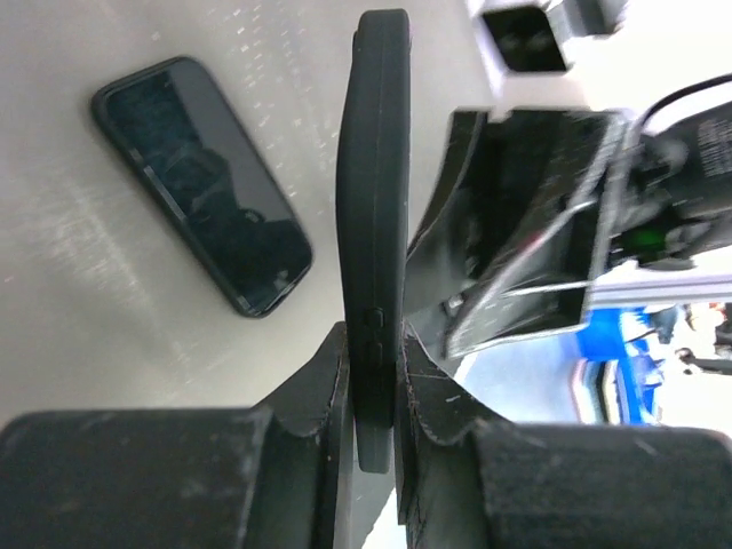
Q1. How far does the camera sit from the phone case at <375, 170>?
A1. 7.7 cm

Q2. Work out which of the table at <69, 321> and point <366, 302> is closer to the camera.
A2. Point <366, 302>

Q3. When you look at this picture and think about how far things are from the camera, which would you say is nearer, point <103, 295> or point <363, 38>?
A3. Point <363, 38>

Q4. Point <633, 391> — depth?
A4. 82.5 cm

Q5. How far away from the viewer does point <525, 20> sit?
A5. 20.8 cm

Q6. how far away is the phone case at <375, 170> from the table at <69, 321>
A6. 19.5 cm

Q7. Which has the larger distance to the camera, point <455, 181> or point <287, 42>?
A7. Point <287, 42>

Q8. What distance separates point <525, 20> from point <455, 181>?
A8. 8.0 cm

